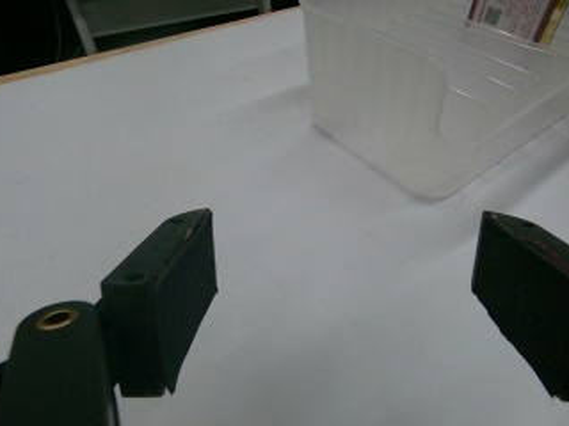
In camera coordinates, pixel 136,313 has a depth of 0.069 m.
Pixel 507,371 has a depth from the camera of 0.165 m.
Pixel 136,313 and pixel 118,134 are 0.262 m apart.
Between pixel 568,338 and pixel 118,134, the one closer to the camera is pixel 568,338.
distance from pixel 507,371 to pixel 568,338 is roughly 0.119 m
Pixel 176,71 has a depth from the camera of 0.369 m.
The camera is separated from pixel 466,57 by 0.297 m.
